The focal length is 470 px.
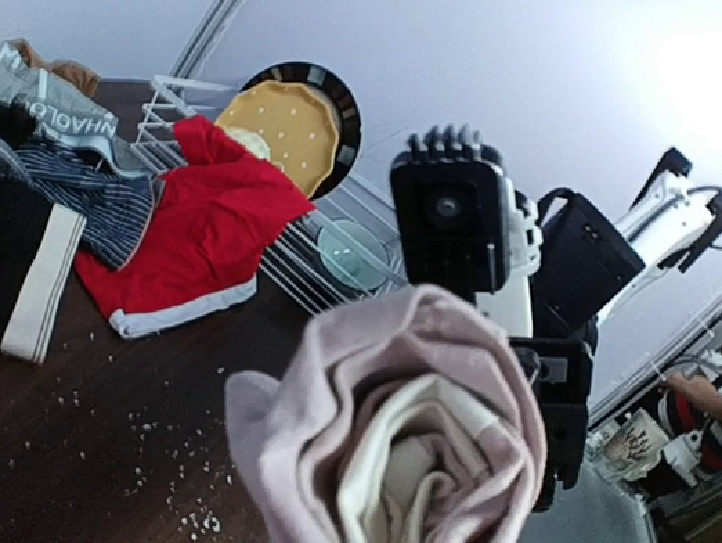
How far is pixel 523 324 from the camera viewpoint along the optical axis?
0.594 ft

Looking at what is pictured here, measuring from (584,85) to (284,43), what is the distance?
0.515 metres

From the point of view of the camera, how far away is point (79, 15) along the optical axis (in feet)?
1.724

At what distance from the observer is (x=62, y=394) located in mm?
290

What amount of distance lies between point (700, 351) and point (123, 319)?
0.860 meters

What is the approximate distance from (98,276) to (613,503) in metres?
0.879

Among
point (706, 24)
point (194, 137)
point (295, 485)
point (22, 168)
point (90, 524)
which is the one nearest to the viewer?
point (295, 485)

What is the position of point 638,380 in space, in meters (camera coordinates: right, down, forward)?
(0.490, 0.195, 0.709)

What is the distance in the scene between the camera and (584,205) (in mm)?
211

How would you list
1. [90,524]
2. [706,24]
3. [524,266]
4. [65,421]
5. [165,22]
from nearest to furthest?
[524,266]
[90,524]
[65,421]
[706,24]
[165,22]

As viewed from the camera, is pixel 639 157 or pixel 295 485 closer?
pixel 295 485

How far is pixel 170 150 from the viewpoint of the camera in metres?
0.544

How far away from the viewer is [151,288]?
1.370ft

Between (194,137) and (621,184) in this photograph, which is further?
(621,184)

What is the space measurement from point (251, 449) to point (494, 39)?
0.734 metres

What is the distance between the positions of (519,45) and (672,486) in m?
1.260

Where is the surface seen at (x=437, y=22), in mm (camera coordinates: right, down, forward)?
(117, -400, 669)

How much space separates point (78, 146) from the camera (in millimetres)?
471

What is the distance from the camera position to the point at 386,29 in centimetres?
69.7

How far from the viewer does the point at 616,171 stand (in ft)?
2.092

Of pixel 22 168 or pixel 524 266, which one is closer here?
pixel 524 266

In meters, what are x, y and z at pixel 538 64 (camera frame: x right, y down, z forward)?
(0.271, -0.323, 0.636)

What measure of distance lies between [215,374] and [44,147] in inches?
11.05
